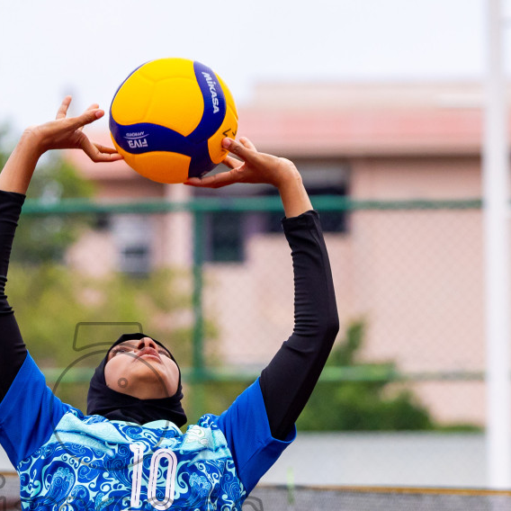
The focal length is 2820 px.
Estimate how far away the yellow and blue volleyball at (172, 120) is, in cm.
674.2
